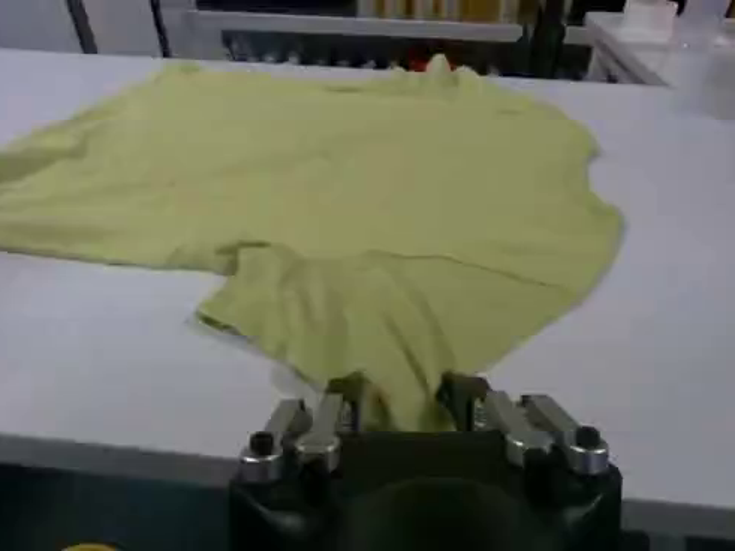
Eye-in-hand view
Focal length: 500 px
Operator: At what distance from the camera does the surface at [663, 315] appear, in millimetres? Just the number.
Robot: 279
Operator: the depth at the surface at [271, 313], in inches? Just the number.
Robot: 11.0
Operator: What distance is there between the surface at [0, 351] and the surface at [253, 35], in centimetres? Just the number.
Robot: 150.4
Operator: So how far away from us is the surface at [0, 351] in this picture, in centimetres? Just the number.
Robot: 26.4
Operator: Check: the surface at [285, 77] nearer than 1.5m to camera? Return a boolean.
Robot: True
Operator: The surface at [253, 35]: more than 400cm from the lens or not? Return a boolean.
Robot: False
